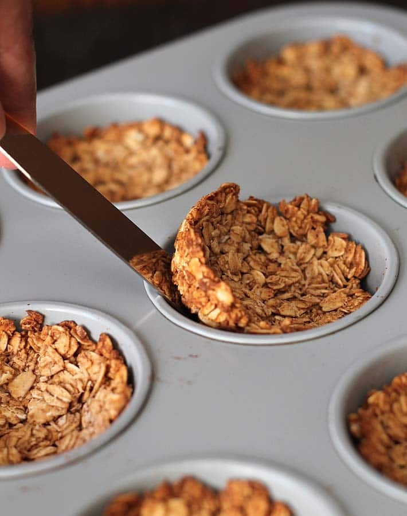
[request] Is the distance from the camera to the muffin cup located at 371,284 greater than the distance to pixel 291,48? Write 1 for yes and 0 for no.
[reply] 0
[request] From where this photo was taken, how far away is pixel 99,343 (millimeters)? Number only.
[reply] 335
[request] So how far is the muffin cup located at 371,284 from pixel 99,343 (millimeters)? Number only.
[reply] 84
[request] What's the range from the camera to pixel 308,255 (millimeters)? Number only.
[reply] 364
